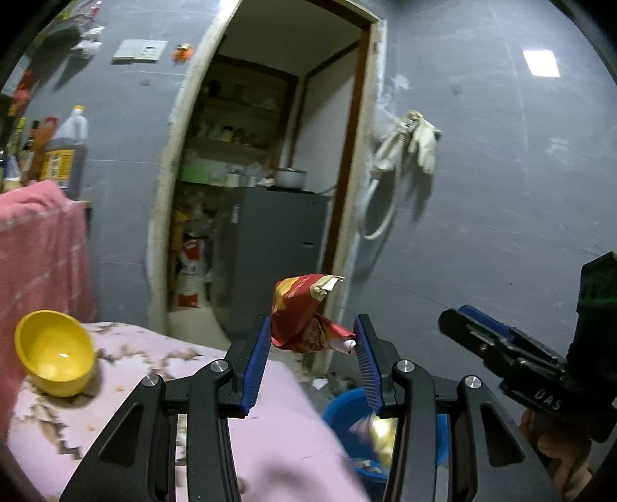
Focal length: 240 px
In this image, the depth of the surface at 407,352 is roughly 81.0 cm.
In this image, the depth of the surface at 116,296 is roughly 54.8 cm.
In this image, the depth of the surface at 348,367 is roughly 106.7 cm.
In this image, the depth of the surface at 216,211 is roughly 151.8 cm.
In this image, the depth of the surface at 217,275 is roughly 140.9 cm.
